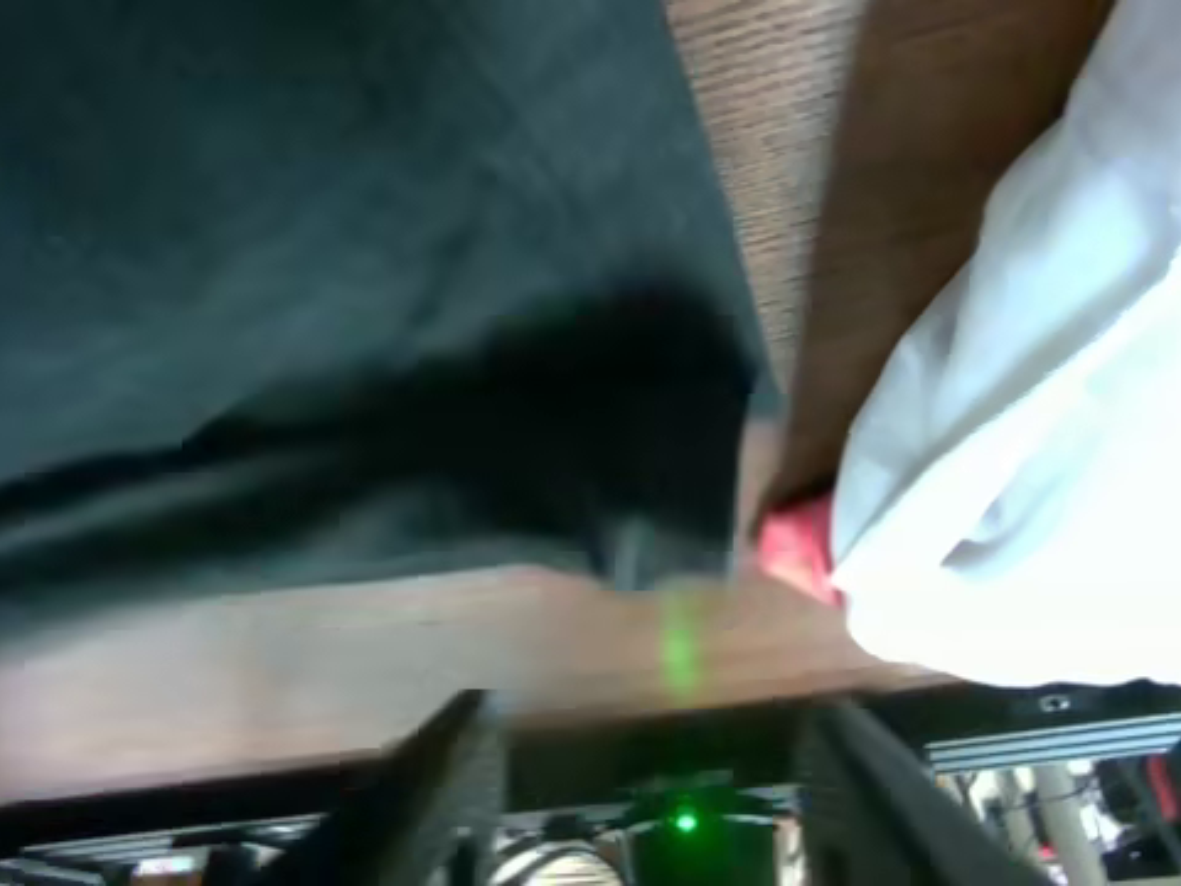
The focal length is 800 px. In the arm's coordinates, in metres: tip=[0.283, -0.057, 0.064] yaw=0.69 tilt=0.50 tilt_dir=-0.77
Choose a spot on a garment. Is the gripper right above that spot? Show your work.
Garment: pixel (237, 271)
Spot straight below the gripper: (625, 325)
Offset right in the picture: about -0.054 m
Offset up in the picture: about 0.025 m
Picture right, in the arm's axes = (cos(yaw), sin(yaw)) = (cos(0.69), sin(0.69)) = (0.771, 0.637)
Picture up, in the arm's axes = (-sin(yaw), cos(yaw)) = (-0.637, 0.771)
Move = offset right * picture right + offset up * picture up = -0.054 * (0.771, 0.637) + 0.025 * (-0.637, 0.771) = (-0.058, -0.015) m
Target = tip + move = (0.283, -0.057) + (-0.058, -0.015) = (0.225, -0.072) m
Distance to move = sqrt((-0.058)^2 + (-0.015)^2) = 0.060 m
Lined up (within 0.02 m)? 0.060 >= 0.02, so no
